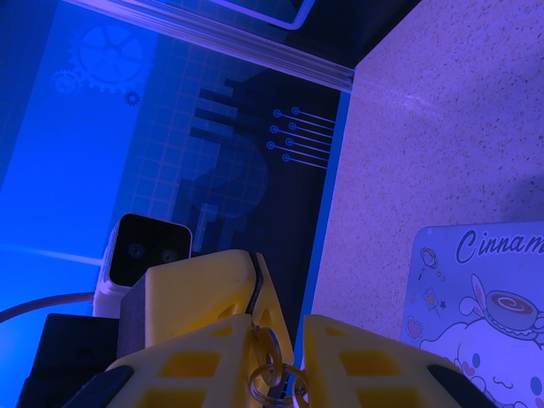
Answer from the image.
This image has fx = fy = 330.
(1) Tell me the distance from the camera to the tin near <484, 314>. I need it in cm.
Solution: 19.5
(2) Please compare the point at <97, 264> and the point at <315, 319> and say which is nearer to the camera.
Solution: point at <315, 319>
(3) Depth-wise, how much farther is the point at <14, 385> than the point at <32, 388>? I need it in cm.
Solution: 45.5
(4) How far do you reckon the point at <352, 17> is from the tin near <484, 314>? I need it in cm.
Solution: 56.8
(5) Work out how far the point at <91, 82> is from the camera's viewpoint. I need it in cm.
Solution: 64.6
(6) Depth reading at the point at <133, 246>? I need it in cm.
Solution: 17.8
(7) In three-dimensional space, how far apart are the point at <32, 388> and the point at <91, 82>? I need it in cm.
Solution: 66.8
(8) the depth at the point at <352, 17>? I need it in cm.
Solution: 59.3
